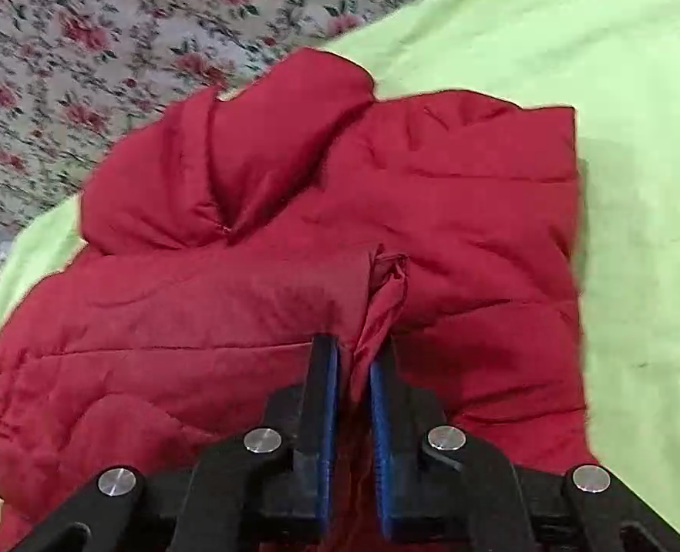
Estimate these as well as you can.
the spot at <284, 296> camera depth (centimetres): 14.4
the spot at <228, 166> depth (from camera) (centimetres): 30.1
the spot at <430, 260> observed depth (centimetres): 16.9
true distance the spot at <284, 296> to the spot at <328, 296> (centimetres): 1.5
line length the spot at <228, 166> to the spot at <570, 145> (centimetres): 21.1
